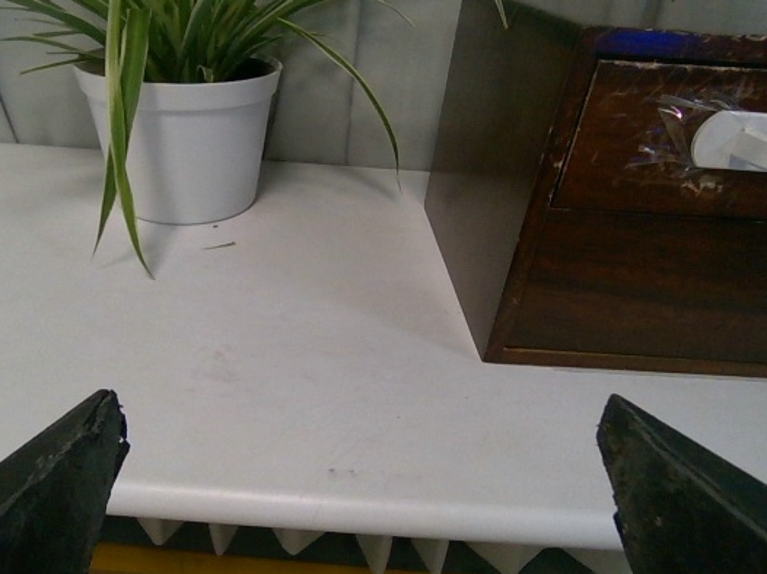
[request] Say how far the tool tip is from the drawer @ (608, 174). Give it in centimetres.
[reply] Approximately 28.9 cm
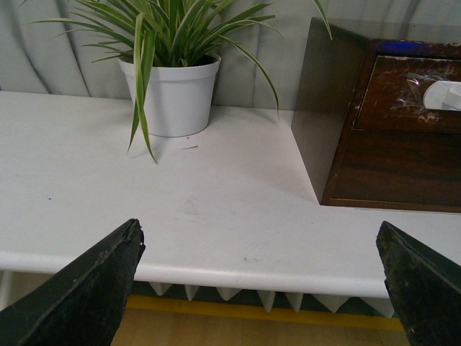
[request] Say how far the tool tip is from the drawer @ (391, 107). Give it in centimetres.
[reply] Approximately 29.2 cm
